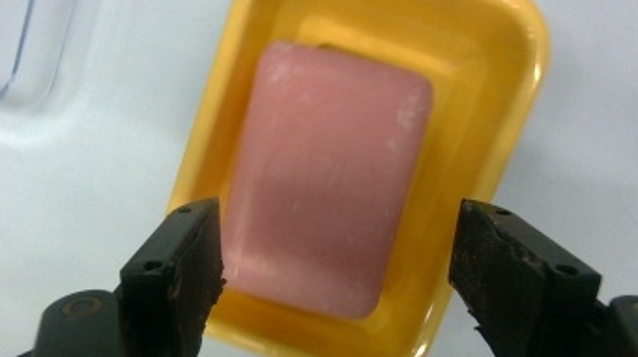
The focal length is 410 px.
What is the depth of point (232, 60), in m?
0.119
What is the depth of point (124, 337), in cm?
6.4
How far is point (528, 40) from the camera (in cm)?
11.4
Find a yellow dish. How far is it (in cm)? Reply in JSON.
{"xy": [500, 128], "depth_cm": 11.7}
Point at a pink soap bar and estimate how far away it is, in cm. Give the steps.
Pixel: (326, 174)
Endpoints: (284, 304), (353, 55)
Size in the image = √((353 − 284)² + (304 − 55)²) = 258 px
Physical size ≈ 7.6 cm
Depth = focal length × physical size / size in the image = 410 × 7.6 / 258 = 12.1 cm
